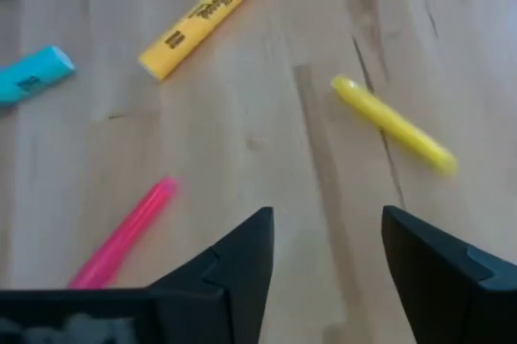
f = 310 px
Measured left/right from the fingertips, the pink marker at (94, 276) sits 13 centimetres left.
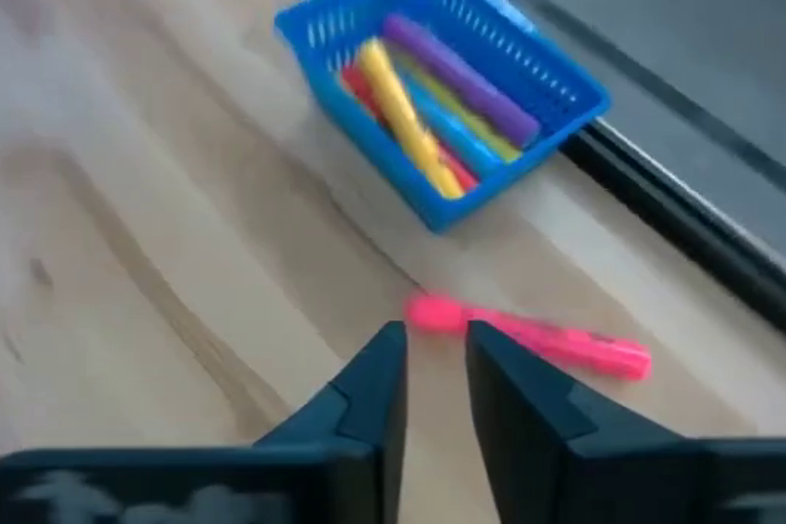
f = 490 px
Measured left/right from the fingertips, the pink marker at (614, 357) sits 10 centimetres right.
